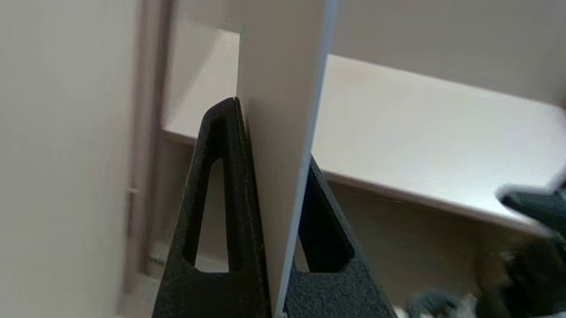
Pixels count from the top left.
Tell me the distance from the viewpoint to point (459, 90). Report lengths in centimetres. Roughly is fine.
Approx. 116cm.

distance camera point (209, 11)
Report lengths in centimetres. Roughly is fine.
Approx. 93cm.

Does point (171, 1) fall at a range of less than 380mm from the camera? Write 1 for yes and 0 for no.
0

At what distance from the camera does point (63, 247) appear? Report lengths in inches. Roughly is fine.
Approx. 24in.

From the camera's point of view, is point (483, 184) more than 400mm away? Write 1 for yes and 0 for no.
1

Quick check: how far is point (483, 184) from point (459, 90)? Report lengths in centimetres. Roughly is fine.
Approx. 29cm.

